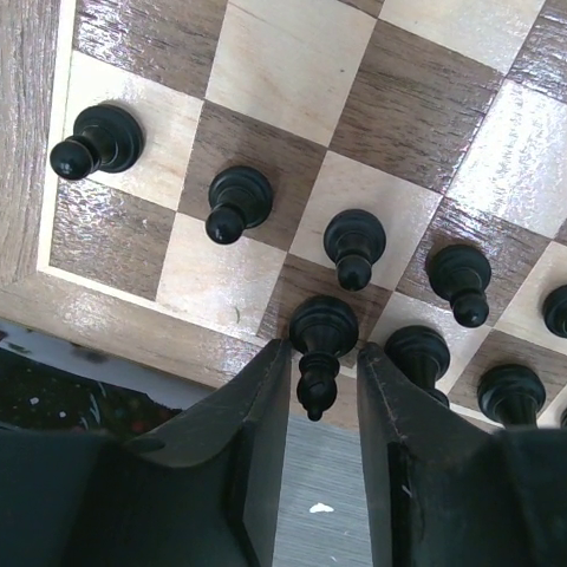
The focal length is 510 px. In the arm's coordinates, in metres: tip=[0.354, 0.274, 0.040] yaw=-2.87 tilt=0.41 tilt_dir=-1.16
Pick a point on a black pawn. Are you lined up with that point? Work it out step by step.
Black pawn: pixel (105, 142)
Going straight down, the gripper lands at: (320, 351)
Error right in the picture ≈ -0.046 m
Error up in the picture ≈ 0.062 m
Picture right, in the arm's axes = (cos(yaw), sin(yaw)) = (cos(-2.87), sin(-2.87)) = (-0.963, -0.268)
Picture up, in the arm's axes = (-sin(yaw), cos(yaw)) = (0.268, -0.963)
Move = error right · picture right + error up · picture up = -0.046 · (-0.963, -0.268) + 0.062 · (0.268, -0.963) = (0.061, -0.047) m
Goal = tip + move = (0.354, 0.274) + (0.061, -0.047) = (0.415, 0.227) m
Length of the move = √(0.061² + (-0.047)²) = 0.077 m
Lined up (within 0.02 m)? 0.077 ≥ 0.02, so no
